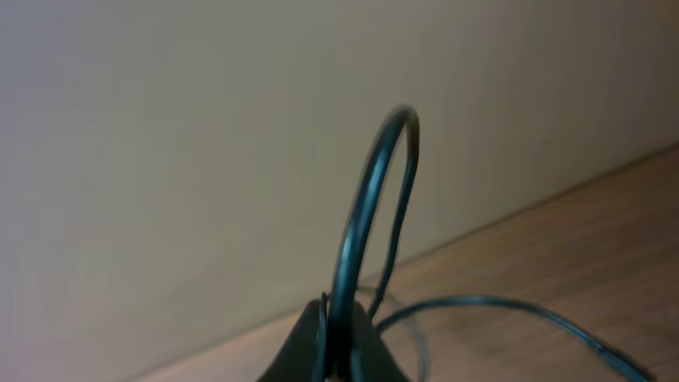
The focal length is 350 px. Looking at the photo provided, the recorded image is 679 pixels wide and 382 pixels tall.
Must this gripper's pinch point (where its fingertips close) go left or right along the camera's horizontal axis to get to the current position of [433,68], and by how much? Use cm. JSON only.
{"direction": "right", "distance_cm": 9.9}

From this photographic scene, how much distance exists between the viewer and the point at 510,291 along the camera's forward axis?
0.420m

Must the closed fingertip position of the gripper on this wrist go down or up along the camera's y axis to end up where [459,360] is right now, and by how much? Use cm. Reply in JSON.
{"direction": "down", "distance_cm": 15.5}

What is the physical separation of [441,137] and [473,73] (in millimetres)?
76

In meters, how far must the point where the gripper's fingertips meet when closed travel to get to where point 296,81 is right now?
0.270

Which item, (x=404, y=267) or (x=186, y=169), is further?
(x=404, y=267)

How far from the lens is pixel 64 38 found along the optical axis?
0.868ft

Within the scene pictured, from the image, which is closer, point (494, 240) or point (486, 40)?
point (486, 40)

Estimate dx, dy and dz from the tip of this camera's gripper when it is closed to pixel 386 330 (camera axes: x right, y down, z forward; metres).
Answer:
(0.065, 0.144, 0.342)

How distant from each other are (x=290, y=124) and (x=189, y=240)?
185mm

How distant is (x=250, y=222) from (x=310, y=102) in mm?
161

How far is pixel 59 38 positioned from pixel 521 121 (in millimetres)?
463

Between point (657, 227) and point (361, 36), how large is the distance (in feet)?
1.399

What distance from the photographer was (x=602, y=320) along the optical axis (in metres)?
0.364

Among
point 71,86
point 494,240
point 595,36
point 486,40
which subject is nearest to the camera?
point 71,86

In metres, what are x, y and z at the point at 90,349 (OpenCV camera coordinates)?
(-0.338, 0.220, 0.468)

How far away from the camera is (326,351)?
7.2 cm

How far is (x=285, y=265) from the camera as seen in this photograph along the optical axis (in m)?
0.463

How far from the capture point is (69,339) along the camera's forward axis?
447 mm

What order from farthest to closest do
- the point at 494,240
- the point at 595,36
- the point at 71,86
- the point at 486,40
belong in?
the point at 494,240 > the point at 595,36 > the point at 486,40 > the point at 71,86

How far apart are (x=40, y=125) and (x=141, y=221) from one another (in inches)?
4.97

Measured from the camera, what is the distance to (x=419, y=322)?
430 mm

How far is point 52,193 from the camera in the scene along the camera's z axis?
33.2cm

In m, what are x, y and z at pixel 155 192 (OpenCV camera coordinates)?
(-0.188, 0.002, 0.356)

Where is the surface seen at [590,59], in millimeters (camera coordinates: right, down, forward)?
(286, -147, 383)

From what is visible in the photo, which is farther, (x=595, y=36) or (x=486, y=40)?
(x=595, y=36)

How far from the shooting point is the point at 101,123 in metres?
0.306
